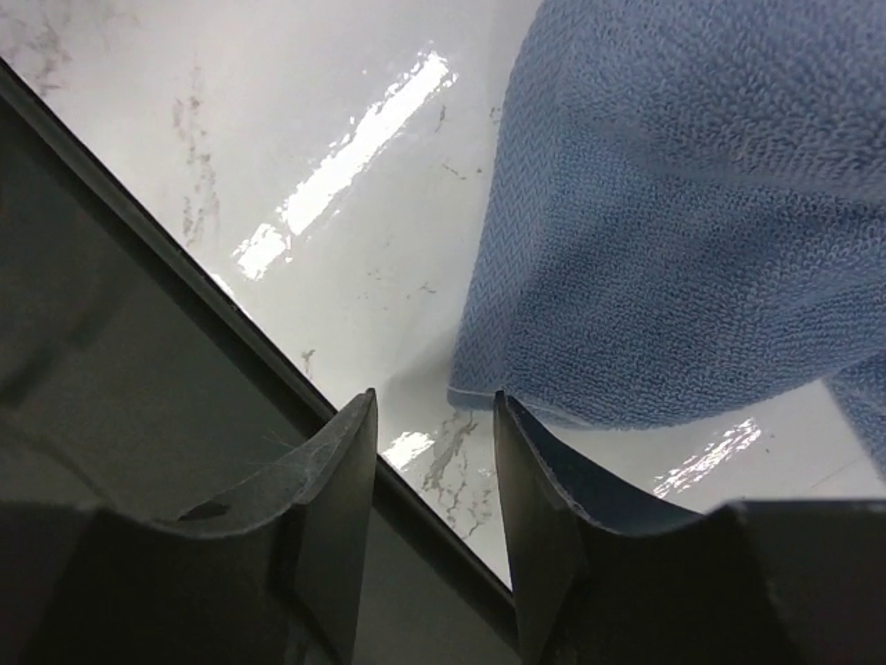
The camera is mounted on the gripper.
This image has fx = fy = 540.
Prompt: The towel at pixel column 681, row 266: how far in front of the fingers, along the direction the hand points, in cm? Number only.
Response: 2.0

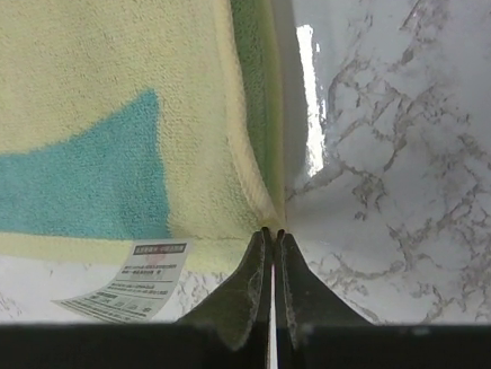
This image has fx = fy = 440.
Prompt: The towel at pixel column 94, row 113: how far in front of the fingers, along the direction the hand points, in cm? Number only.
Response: 4.8

